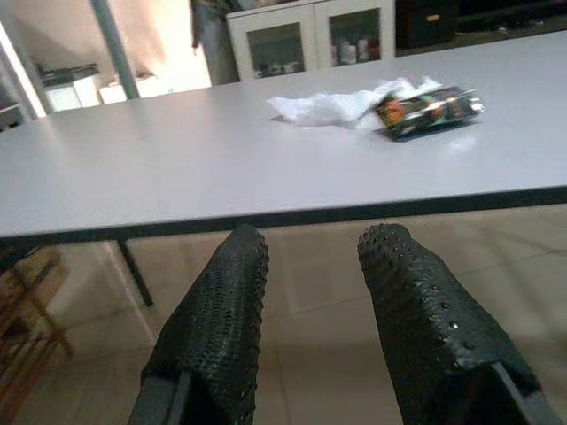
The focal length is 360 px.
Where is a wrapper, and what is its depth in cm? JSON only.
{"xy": [430, 111], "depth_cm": 35.3}
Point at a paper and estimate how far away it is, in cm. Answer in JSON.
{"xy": [332, 107], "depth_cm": 42.3}
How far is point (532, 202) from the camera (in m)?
0.26
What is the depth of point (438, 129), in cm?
36.5
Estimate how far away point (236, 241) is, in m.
0.09
